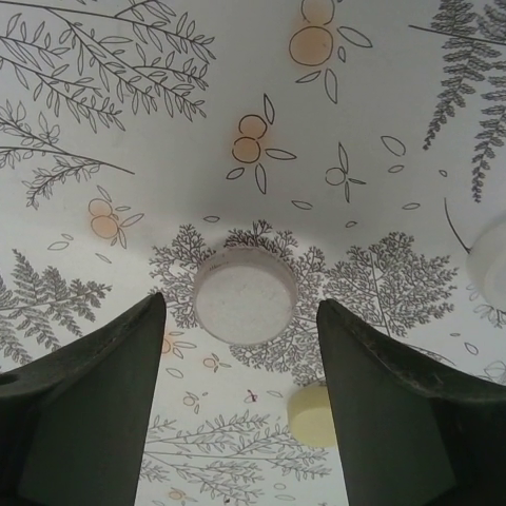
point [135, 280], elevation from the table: 0.0cm.
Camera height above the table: 13.7cm.
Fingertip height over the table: 1.7cm.
